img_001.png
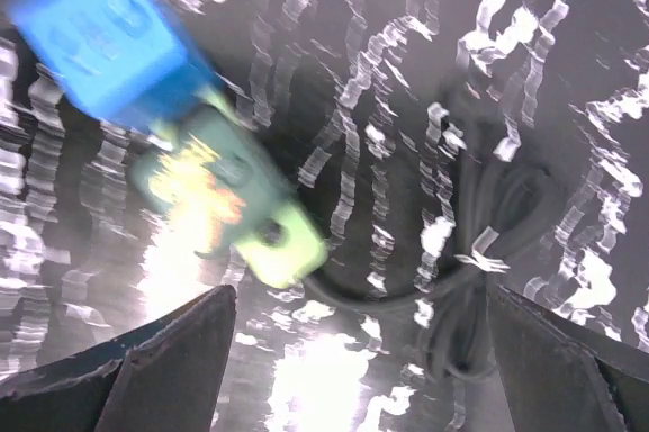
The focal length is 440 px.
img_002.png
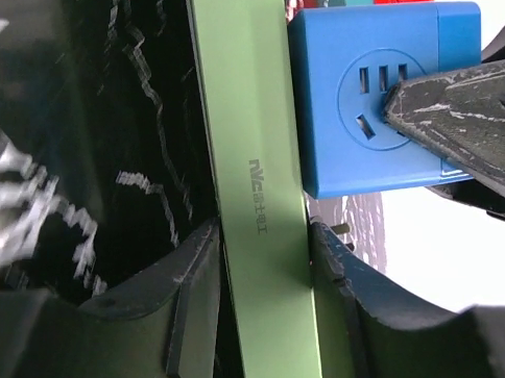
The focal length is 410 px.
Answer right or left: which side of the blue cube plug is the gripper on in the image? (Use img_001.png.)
right
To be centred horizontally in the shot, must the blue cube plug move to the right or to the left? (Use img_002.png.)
left
